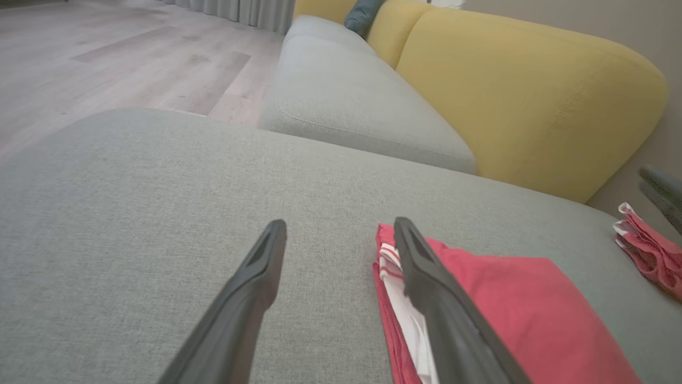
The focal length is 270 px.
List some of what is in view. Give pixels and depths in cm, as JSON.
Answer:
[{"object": "yellow backrest", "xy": [512, 96], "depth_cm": 70.8}, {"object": "teal pillow", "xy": [364, 12], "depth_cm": 215.5}]

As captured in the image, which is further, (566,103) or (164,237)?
(566,103)

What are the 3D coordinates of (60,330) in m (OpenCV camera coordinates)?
(-0.166, 0.081, 0.147)

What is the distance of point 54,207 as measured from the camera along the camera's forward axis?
211mm

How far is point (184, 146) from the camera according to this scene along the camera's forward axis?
32.6 centimetres

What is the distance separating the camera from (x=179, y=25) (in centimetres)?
233.3

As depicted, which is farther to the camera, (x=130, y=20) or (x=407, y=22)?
(x=130, y=20)

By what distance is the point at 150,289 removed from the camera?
17.9 centimetres

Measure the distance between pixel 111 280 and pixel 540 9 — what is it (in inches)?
58.78

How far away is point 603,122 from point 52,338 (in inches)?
35.54

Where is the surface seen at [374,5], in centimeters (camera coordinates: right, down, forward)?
(25.7, -142.9, 211.9)

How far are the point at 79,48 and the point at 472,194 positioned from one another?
2025 millimetres

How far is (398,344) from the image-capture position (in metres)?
0.192

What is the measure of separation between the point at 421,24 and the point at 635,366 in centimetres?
149.6

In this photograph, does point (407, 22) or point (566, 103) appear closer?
point (566, 103)

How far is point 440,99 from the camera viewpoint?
3.394 ft

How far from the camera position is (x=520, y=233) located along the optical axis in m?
0.359

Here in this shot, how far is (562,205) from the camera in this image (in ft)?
1.714
